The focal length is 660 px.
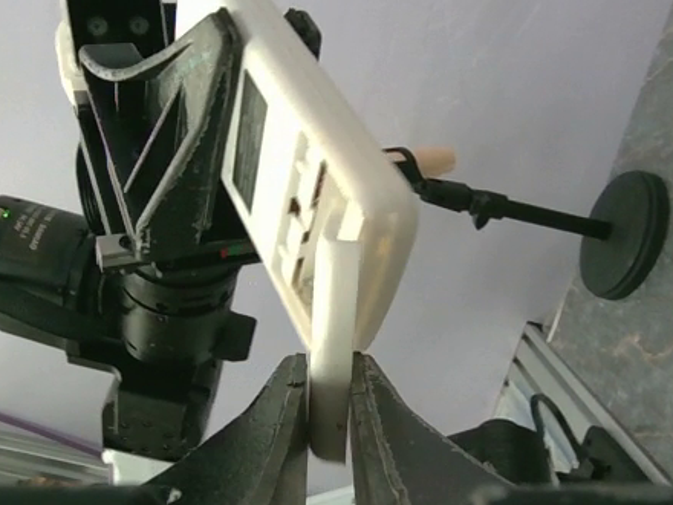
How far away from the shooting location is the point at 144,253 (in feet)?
0.720

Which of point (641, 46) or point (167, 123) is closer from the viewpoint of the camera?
point (167, 123)

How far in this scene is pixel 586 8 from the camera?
0.664m

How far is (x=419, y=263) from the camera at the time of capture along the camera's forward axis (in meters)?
0.726

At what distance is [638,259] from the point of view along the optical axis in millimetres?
531

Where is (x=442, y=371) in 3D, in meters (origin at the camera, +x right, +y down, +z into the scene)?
(0.123, 0.138, 0.760)

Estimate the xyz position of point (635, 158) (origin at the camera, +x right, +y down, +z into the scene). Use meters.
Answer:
(0.273, -0.085, 0.609)

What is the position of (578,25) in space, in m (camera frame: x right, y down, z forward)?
(0.240, -0.224, 0.667)

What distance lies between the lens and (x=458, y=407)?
775 mm

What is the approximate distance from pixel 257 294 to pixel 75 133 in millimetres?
247

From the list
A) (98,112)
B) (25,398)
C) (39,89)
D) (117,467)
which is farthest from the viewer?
(25,398)

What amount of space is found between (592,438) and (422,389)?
0.846ft

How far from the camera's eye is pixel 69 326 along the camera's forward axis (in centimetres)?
31.2

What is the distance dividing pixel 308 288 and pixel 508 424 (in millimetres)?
315

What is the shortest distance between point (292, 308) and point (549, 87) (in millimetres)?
587

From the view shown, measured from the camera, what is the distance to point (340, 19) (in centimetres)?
66.1

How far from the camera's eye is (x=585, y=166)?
0.702 meters

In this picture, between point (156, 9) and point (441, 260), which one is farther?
point (441, 260)

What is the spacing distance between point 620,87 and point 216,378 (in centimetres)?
53.2

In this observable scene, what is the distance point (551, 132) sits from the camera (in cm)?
69.4

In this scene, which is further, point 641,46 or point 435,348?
point 435,348

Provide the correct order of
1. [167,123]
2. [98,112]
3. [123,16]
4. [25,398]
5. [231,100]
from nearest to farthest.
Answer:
[231,100], [167,123], [98,112], [123,16], [25,398]

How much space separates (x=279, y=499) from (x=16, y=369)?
0.758 m
